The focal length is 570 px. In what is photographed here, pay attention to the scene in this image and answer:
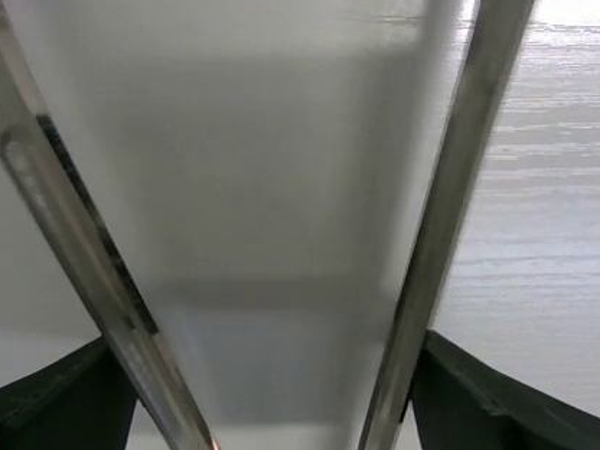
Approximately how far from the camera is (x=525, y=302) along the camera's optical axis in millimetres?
141

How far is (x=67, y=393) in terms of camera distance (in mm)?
100

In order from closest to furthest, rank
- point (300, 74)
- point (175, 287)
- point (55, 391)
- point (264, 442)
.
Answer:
point (55, 391) → point (300, 74) → point (175, 287) → point (264, 442)

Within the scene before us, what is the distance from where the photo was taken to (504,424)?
8.0 cm

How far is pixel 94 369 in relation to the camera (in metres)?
0.115

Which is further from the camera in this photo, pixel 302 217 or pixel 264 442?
pixel 264 442

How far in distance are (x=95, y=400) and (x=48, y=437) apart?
23mm

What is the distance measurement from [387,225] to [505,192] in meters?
0.028

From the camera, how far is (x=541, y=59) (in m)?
0.117

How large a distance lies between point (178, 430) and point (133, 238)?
6.1 cm

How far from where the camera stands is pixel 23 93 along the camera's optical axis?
0.117m

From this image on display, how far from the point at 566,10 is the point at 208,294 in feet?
0.326

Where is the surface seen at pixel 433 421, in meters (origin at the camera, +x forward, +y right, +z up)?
(0.118, 0.029, -0.042)

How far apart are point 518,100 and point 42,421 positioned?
0.110m

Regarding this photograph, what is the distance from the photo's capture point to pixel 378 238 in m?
0.134

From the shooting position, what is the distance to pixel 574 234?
13.3 cm

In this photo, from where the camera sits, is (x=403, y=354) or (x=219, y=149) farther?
(x=403, y=354)

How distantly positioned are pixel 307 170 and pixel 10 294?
0.082m

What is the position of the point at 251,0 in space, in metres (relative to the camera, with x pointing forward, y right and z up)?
(0.112, -0.009, 0.043)

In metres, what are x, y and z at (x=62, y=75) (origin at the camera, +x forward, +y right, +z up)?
(0.117, -0.048, 0.030)

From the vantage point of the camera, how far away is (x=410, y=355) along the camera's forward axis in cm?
14.6

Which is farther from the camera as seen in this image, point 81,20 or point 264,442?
point 264,442

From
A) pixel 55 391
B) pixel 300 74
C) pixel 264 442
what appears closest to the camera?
pixel 55 391
